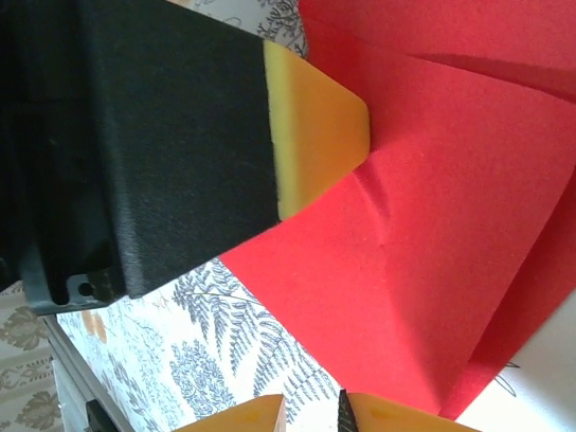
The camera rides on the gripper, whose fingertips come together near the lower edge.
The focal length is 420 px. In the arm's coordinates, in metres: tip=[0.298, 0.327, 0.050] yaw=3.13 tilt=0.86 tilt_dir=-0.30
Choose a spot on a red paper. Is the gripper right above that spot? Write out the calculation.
Red paper: at (388, 277)
Where the gripper would land: (410, 358)
Offset right in the image ≈ -0.009 m
Offset up in the image ≈ 0.022 m
Image right, in the arm's axes = (cos(yaw), sin(yaw)) = (cos(3.13), sin(3.13)) = (-1.000, 0.012)
Image up, in the arm's axes = (-sin(yaw), cos(yaw)) = (-0.012, -1.000)
Move = offset right × image right + offset up × image up = -0.009 × (-1.000, 0.012) + 0.022 × (-0.012, -1.000) = (0.009, -0.022) m
Target = tip + move = (0.298, 0.327) + (0.009, -0.022) = (0.307, 0.305) m
Distance to move = √(0.009² + (-0.022)²) = 0.024 m
Lined up (within 0.02 m)? 0.024 ≥ 0.02, so no
